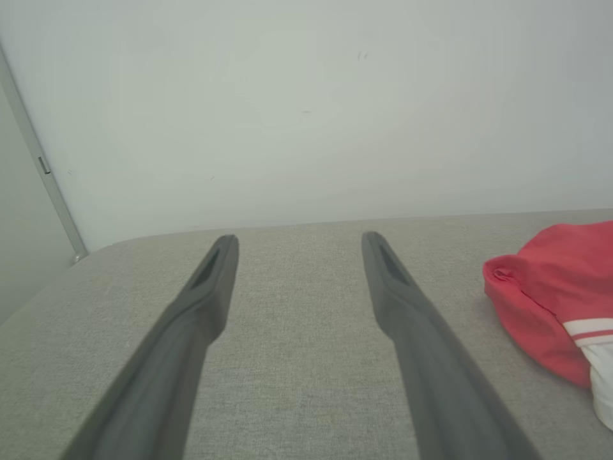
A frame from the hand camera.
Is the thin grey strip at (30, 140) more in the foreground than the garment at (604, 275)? no
